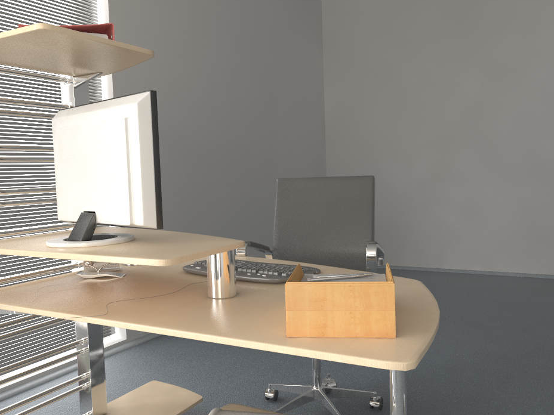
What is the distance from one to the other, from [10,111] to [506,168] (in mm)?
4478

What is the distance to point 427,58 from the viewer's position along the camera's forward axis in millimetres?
5330

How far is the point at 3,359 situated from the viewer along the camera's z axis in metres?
2.75

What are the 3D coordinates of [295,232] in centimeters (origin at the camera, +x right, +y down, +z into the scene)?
(9, 12, 253)

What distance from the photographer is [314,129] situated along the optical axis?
572 centimetres

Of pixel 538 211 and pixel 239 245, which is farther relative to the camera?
pixel 538 211

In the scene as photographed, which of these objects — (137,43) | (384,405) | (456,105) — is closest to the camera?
(384,405)

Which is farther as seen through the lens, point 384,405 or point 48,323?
point 384,405

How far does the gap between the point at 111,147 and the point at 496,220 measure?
14.7 feet

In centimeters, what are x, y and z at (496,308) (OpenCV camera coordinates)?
(165, 76, 394)

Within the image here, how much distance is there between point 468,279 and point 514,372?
7.61 feet

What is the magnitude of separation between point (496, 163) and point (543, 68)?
947mm

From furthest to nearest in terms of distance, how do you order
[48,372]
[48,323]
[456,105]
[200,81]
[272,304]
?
[456,105], [200,81], [48,372], [48,323], [272,304]

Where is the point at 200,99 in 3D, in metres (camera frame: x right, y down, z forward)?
(-0.58, -0.82, 4.02)

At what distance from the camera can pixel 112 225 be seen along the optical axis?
5.21ft

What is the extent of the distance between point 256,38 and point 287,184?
2.52m

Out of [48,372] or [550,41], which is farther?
[550,41]

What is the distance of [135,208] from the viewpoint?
4.74 ft

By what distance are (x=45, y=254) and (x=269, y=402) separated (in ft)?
4.80

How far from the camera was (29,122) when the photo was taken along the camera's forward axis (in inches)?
113

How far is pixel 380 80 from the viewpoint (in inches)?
220

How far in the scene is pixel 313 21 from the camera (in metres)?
5.68

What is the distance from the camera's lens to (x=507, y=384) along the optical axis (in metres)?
2.57
